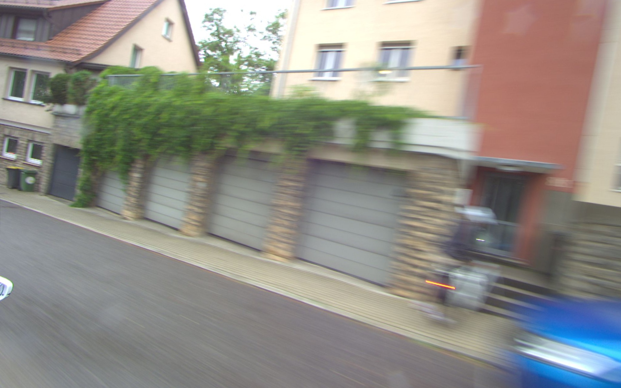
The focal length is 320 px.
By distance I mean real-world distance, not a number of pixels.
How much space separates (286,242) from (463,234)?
3.61 meters

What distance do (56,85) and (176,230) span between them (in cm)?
811

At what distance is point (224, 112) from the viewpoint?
767 centimetres

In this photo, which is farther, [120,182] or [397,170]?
[120,182]

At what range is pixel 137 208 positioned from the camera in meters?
9.91

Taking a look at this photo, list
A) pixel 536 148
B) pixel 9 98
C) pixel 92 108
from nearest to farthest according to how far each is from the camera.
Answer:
pixel 536 148 < pixel 92 108 < pixel 9 98

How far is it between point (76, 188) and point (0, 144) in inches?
283

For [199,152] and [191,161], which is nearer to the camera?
[199,152]

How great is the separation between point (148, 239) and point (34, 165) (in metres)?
11.3

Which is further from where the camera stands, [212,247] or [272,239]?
[212,247]

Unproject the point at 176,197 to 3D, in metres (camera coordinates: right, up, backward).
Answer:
(-4.00, 0.15, -9.41)

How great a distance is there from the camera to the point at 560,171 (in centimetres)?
787

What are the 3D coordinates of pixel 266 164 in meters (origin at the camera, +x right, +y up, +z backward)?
(-1.11, 0.90, -7.77)

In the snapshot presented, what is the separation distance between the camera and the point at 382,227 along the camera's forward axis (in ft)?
20.3

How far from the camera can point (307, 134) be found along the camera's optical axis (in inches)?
255

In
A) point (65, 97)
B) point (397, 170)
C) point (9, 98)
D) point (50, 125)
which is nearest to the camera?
point (397, 170)

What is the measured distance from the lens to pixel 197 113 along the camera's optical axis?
807 centimetres

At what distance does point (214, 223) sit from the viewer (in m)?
8.52

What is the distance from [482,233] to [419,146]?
4.51 meters

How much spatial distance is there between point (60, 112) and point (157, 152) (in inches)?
260

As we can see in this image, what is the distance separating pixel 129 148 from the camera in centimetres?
977

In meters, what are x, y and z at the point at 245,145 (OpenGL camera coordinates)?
(-1.58, 1.32, -7.60)

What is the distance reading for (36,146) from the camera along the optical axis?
48.0ft
